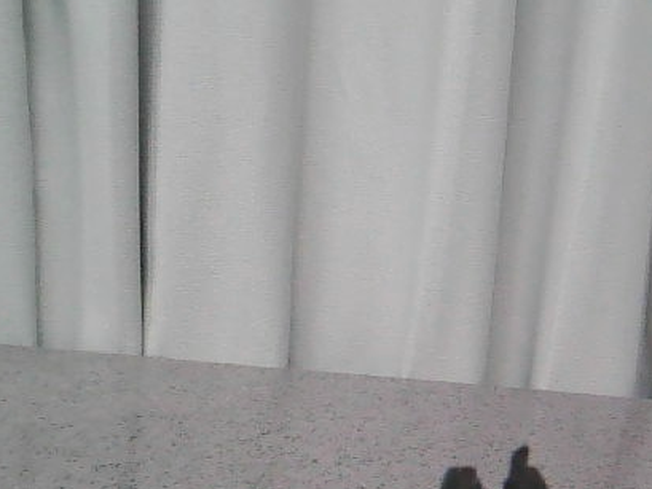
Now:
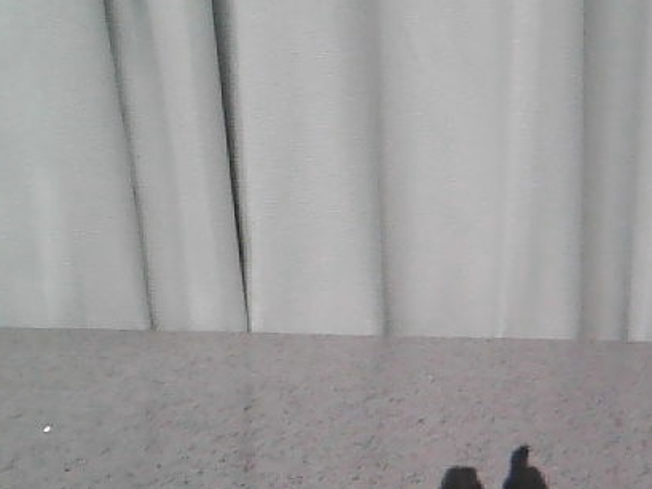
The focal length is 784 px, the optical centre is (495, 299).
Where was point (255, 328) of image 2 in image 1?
[150, 353]
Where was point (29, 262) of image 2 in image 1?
out of view
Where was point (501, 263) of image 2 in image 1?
[411, 304]
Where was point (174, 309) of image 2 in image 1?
[64, 326]
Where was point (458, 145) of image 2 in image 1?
[377, 184]
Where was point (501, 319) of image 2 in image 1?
[407, 359]
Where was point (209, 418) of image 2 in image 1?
[90, 446]
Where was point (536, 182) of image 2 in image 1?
[451, 227]
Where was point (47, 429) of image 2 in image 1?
out of view
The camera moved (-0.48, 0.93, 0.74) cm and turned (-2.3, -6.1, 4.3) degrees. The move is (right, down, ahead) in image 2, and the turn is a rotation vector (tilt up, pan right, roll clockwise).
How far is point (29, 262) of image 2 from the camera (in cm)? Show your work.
Match in image 1: out of view, so can't triangulate
Depth by eye ≈ 60.2 cm
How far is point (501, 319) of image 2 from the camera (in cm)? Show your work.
Match in image 1: (407, 359)
Lens distortion: small
Without the rotation = (407, 359) rotated by (2.3, 6.1, -4.3) degrees = (494, 330)
Parallax in y = 330 - 319 = 11 px
Pixels from centre = 330 - 299 = 31 px
Depth = (focal length * move down - pixels from centre * move ahead) / parallax = (784 * 0.93 - 31 * 0.74) / 11 = (729.12 - 22.94) / 11 = 706.18 / 11 = 64.2 cm
